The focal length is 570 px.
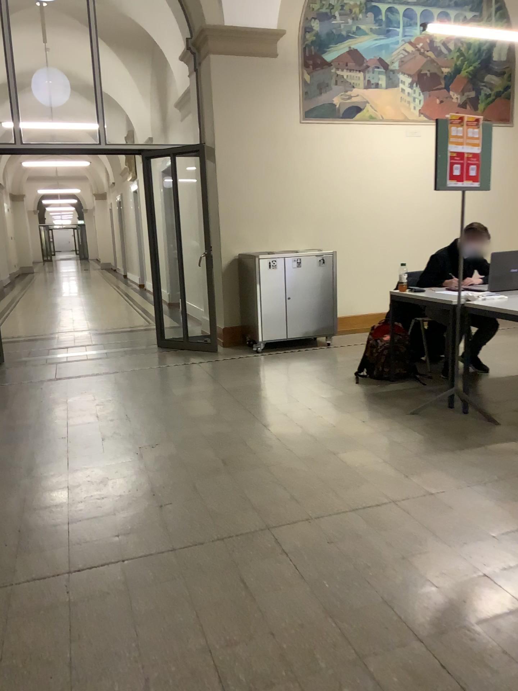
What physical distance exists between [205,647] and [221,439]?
5.71 feet

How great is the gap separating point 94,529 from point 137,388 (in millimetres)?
2202

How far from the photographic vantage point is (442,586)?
1953mm

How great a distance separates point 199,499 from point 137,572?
0.60 meters

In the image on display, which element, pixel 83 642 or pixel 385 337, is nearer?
pixel 83 642

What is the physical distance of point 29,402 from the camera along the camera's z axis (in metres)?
4.38

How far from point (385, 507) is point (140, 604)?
1.14 m

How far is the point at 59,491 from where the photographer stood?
2.84m

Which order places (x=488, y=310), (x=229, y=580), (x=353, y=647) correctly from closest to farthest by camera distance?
(x=353, y=647), (x=229, y=580), (x=488, y=310)

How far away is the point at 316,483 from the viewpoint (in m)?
2.80

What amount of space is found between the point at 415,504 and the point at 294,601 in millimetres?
858

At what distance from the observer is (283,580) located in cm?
204

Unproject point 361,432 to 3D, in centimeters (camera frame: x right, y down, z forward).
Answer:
(63, 57, 347)

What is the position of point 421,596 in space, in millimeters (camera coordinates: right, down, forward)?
(541, 859, 1901)

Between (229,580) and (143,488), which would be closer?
(229,580)

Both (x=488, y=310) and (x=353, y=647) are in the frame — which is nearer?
(x=353, y=647)

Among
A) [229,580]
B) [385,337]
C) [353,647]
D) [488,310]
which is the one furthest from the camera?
[385,337]

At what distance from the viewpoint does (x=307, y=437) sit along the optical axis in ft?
11.2

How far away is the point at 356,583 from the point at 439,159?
2537 millimetres

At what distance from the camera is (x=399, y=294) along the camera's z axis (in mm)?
4605

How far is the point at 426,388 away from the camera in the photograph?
429cm

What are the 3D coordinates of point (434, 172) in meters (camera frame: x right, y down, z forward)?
(1.07, -1.00, 3.48)

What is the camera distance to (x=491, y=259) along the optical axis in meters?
4.59
